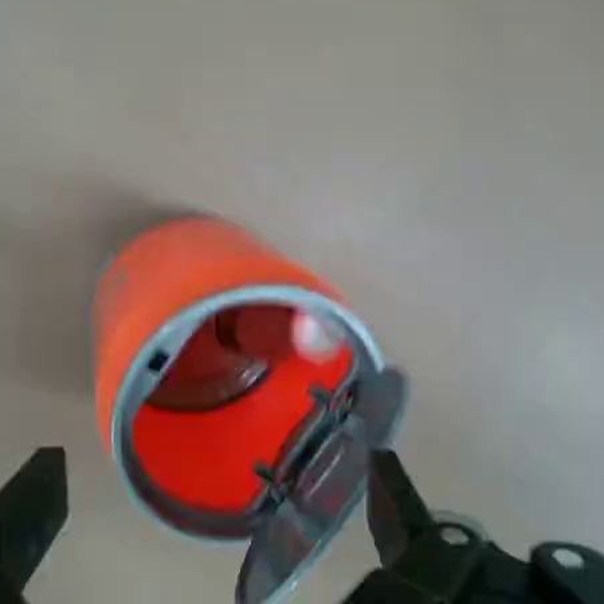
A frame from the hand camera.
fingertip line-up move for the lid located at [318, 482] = 41 mm to the right, then 54 mm down
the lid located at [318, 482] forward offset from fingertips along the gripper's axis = 89 mm
